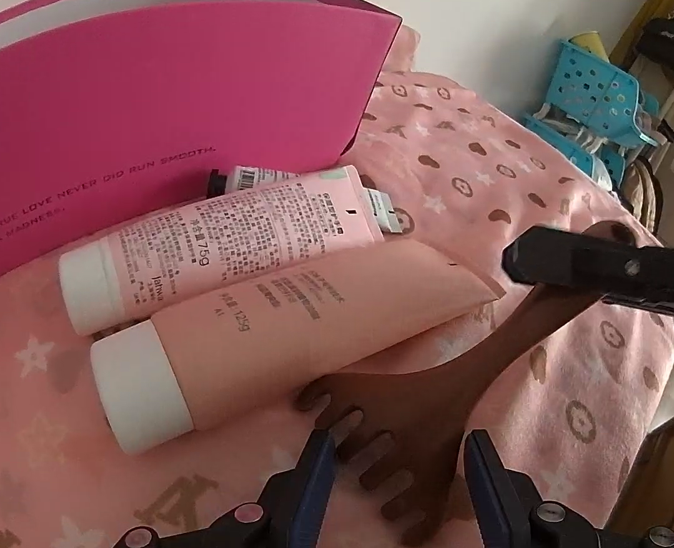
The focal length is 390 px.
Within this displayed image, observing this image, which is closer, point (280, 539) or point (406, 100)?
point (280, 539)

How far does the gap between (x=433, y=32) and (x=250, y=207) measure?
0.538 metres

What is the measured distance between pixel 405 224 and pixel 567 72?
781mm

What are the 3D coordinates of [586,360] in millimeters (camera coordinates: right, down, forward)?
(132, 43, 170)

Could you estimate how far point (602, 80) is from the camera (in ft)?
1.987

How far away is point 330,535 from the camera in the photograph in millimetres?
98

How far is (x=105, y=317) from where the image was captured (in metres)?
0.122

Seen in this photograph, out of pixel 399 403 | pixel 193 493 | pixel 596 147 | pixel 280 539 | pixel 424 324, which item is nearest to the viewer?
pixel 280 539

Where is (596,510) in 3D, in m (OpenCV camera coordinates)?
(0.107, 0.097, 0.111)

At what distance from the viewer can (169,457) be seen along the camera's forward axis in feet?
0.349

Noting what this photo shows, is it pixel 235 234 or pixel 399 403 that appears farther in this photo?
pixel 235 234

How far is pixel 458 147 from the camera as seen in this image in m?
0.314

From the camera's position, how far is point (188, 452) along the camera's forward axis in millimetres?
109

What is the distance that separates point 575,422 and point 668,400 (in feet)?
5.060

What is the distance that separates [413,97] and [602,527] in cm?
39.8

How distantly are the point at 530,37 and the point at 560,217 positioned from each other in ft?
1.979

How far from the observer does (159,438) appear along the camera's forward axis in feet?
0.301

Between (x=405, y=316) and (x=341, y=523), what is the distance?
3.05 inches

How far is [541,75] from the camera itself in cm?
72.2

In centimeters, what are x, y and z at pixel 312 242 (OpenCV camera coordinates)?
(-1.1, -1.4, 16.7)

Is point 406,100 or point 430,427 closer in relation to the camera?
point 430,427

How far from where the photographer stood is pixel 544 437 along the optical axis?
0.440 feet

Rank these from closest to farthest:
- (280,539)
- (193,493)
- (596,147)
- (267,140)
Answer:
(280,539) < (193,493) < (267,140) < (596,147)
